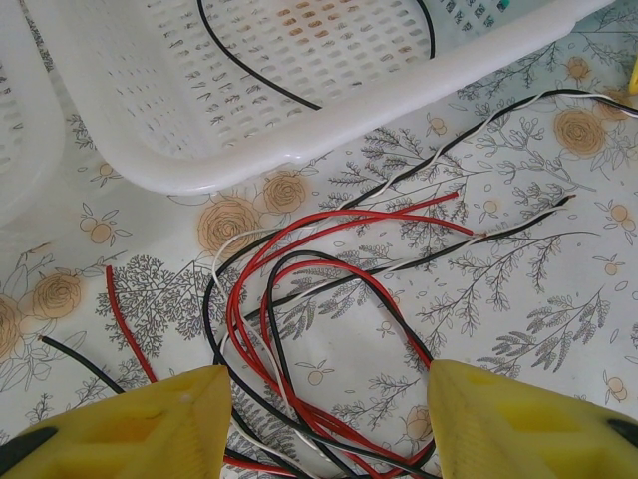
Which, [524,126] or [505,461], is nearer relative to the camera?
[505,461]

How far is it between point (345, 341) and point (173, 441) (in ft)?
0.574

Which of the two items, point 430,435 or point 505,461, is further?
point 430,435

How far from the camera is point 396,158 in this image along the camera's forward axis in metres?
0.265

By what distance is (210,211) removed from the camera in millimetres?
245

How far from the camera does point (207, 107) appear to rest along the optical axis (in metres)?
0.259

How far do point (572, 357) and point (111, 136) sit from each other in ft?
0.906

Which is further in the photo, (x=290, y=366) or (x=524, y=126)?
(x=524, y=126)

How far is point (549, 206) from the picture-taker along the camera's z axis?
265 mm

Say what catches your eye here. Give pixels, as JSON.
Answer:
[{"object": "looped cables", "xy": [299, 330]}]

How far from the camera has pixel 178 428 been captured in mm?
64

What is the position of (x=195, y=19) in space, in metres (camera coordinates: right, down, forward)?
(-0.091, -0.158, 0.275)

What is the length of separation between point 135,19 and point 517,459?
0.327 metres

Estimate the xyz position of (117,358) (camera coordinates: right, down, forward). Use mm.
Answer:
(-116, 67, 218)

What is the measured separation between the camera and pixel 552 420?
0.221 ft

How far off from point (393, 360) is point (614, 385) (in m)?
0.139

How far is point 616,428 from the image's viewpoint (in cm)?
6.1

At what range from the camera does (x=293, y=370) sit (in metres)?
0.225
